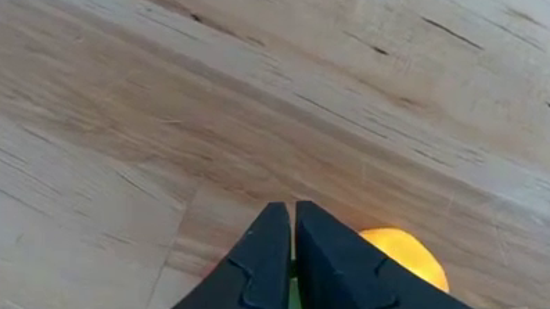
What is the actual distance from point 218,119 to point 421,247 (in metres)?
0.07

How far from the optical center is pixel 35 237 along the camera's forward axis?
0.417ft

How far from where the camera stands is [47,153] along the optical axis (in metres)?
0.12

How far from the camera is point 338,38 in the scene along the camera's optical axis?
124 mm

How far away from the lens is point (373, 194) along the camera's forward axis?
5.40 inches

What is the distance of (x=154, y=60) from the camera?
4.67 inches

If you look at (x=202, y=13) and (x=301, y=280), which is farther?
(x=202, y=13)

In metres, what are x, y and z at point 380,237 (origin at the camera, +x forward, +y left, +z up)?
(0.134, -0.031, -0.024)

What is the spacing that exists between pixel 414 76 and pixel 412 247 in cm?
5.0

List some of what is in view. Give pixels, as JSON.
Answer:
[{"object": "orange fruit", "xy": [401, 254]}]

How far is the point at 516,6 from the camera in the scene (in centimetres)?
12.8

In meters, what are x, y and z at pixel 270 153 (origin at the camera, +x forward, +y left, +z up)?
(0.130, 0.001, 0.000)

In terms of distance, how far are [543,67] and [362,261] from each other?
0.321 feet

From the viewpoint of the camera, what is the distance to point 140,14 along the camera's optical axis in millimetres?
115

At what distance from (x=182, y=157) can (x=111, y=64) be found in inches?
1.25

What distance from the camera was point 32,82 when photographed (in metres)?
0.12

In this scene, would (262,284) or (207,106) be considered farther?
(207,106)
